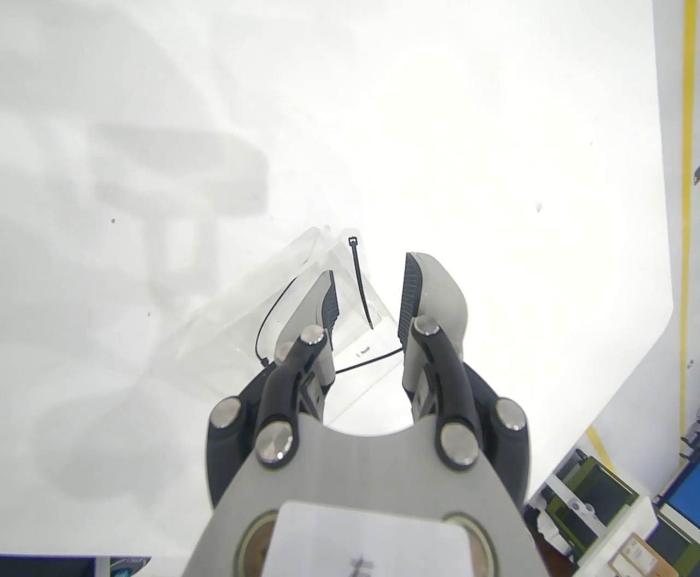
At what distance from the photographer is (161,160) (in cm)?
12.3

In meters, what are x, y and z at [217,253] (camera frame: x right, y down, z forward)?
(-0.091, -0.009, 0.143)

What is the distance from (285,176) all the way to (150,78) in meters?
0.069

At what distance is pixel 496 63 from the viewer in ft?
0.598

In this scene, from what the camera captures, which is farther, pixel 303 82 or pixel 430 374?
pixel 303 82

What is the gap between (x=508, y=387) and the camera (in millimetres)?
325

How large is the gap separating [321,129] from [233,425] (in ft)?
0.499

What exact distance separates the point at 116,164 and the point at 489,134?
9.47 inches

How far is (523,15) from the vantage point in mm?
180

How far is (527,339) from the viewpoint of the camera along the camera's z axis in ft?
1.018

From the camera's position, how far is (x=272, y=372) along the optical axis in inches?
2.99

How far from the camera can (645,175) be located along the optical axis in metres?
0.304

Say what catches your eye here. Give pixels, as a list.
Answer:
- clear plastic holder [320, 243]
- straight black zip tie [361, 284]

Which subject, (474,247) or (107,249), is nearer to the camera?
(107,249)

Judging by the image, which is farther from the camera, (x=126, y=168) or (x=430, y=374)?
(x=126, y=168)

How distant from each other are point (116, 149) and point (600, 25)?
0.369 meters

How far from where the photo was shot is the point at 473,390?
0.238ft

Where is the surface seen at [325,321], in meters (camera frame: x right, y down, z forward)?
(-0.018, 0.021, 0.098)
